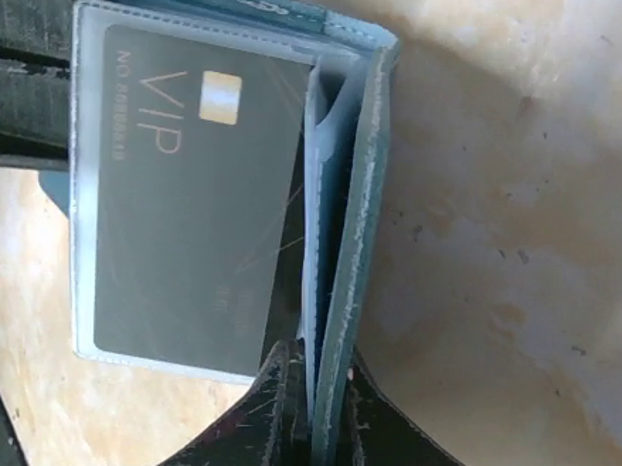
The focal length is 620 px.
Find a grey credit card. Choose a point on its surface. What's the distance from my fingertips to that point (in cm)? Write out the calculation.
Where the fingertips would meet: pixel (321, 353), depth ≈ 14.9 cm
Grey credit card: pixel (201, 112), depth ≈ 12.8 cm
Ahead = object depth - fingertip depth = 12.8 - 14.9 = -2.1 cm
Right of the fingertips ≈ -2.4 cm
Down from the fingertips ≈ -5.3 cm
Distance = √(ahead² + right² + down²) = √((-2.1)² + (-2.4)² + (-5.3)²) = 6.2 cm
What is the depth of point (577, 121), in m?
0.121
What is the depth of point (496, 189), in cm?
13.4
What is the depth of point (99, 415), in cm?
27.5
